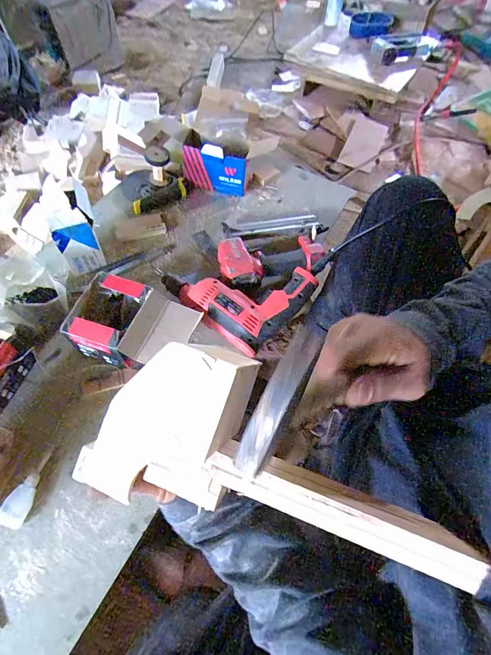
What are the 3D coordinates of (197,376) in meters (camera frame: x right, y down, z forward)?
(-0.030, 0.030, 0.212)

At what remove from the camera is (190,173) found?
73.8 cm

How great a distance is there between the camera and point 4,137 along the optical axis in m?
1.19

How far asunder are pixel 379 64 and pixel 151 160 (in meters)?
0.95

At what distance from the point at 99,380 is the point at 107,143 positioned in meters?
0.69

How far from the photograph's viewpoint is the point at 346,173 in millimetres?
1120

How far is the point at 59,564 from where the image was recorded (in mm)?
432

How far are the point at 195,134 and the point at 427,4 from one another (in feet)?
3.98

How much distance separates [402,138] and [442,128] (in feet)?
0.50

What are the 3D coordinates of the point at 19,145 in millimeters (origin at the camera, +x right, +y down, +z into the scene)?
(-776, -625, 1184)

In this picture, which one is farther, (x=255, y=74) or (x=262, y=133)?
(x=255, y=74)

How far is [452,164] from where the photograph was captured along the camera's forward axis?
3.854 ft

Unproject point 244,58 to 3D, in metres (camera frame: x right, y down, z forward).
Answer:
(-0.003, -1.086, 1.389)

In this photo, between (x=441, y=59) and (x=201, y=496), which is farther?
(x=441, y=59)

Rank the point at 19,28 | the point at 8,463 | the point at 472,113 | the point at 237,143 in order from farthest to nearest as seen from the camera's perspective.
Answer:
the point at 19,28 → the point at 472,113 → the point at 237,143 → the point at 8,463

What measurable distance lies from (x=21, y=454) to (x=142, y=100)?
1.15m

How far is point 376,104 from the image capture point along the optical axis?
1.20m

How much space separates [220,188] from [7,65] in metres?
0.97

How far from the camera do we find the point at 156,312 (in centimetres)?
53.5

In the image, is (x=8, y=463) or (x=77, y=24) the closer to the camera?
(x=8, y=463)

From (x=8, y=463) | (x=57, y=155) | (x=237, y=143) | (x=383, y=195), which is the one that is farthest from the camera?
(x=57, y=155)

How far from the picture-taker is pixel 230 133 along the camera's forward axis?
695 millimetres

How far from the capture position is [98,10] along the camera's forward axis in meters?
1.34
